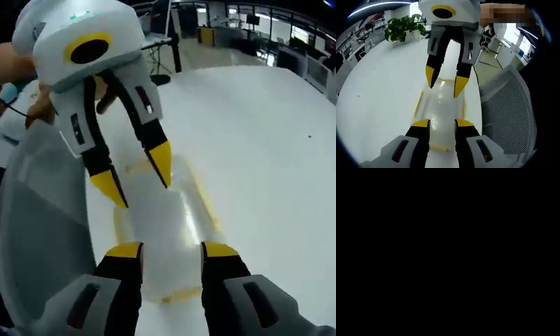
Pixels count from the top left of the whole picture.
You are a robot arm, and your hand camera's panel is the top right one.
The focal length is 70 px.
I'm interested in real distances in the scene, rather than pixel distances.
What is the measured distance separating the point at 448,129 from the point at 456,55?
1.320 feet

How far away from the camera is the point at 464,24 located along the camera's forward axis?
0.081 m

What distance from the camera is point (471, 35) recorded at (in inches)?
3.55

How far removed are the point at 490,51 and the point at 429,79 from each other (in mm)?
3750

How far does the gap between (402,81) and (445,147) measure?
0.939 ft

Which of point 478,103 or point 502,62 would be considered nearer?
point 478,103

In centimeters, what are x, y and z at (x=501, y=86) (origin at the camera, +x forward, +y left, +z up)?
(21.6, -20.2, -0.6)

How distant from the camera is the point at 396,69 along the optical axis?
1.029ft

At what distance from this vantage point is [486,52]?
8.613 feet

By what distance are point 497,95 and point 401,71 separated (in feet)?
1.396

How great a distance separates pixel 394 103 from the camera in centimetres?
21.0

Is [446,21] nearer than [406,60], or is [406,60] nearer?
[446,21]

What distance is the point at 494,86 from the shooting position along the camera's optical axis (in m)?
0.246

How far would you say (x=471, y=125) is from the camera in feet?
0.279

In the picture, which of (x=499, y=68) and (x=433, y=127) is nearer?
(x=433, y=127)

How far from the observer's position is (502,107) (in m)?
0.189

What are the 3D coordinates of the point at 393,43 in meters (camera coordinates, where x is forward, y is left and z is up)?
(0.544, 0.546, 0.431)
